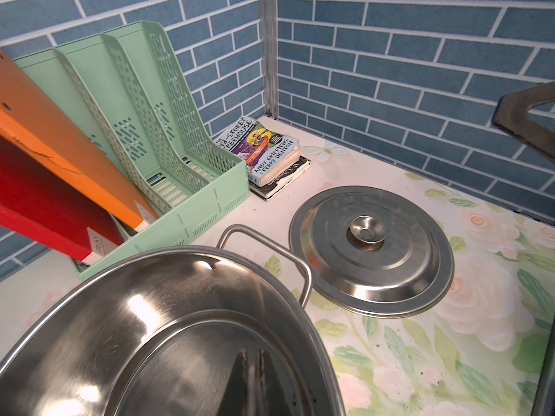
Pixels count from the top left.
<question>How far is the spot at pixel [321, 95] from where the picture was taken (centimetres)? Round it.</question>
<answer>66 centimetres</answer>
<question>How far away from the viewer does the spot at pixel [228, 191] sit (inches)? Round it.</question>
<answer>18 inches</answer>
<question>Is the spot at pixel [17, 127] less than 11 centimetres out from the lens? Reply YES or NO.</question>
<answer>NO</answer>
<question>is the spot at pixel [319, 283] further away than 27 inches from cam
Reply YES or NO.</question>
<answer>NO</answer>
